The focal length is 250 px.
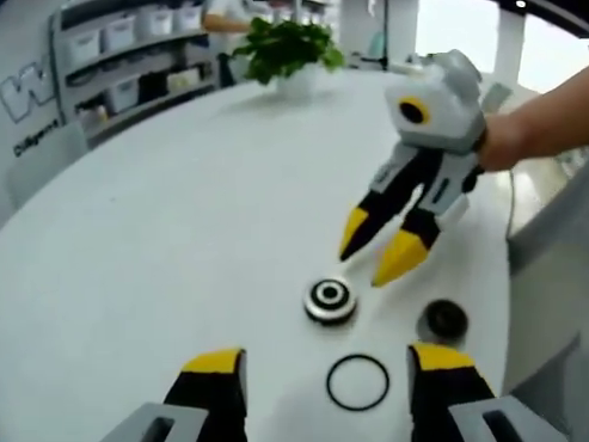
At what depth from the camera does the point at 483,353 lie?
0.14 metres

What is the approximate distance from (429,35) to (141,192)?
16.936 feet

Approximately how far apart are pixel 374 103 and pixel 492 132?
62.2cm

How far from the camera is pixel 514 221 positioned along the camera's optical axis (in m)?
0.26

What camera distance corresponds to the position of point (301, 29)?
605mm

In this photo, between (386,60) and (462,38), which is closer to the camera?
(386,60)

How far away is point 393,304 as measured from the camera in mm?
196

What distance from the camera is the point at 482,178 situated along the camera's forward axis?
345 millimetres

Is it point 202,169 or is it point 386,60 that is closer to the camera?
point 202,169

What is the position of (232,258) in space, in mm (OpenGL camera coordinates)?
(-64, -38, -253)

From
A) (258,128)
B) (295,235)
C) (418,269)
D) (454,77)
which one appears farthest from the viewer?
(258,128)

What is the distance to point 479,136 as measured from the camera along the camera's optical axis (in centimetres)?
16.6

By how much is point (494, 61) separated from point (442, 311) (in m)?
5.25

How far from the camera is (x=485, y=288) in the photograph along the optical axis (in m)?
0.19

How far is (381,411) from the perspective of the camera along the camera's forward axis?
0.13 meters

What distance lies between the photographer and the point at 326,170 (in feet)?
1.24

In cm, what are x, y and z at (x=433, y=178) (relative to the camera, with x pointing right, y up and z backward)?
(11.7, 3.8, -19.2)

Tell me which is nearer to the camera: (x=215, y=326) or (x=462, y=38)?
(x=215, y=326)

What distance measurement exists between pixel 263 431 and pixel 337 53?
89.4 cm

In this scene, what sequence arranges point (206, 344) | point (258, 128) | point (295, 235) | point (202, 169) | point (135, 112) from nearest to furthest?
1. point (206, 344)
2. point (295, 235)
3. point (202, 169)
4. point (258, 128)
5. point (135, 112)

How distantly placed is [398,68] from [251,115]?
3063 mm

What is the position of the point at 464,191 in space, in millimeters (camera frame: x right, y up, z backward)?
(133, 25, -168)

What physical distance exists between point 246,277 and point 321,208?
12.7 centimetres
